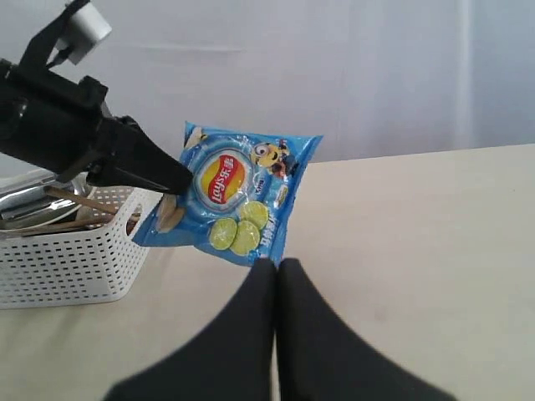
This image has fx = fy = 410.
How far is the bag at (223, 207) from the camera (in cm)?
31.1
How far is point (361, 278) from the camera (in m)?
0.429
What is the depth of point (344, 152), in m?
0.848
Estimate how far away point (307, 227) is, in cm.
52.7
